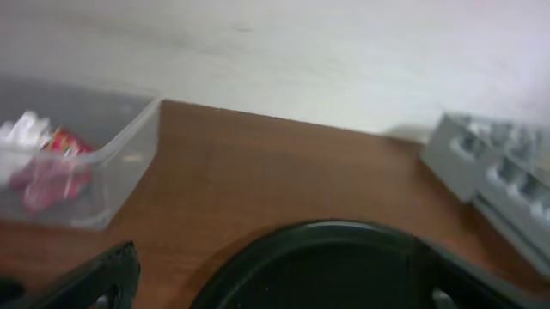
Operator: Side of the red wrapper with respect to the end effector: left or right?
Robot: left
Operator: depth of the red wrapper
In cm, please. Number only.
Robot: 24
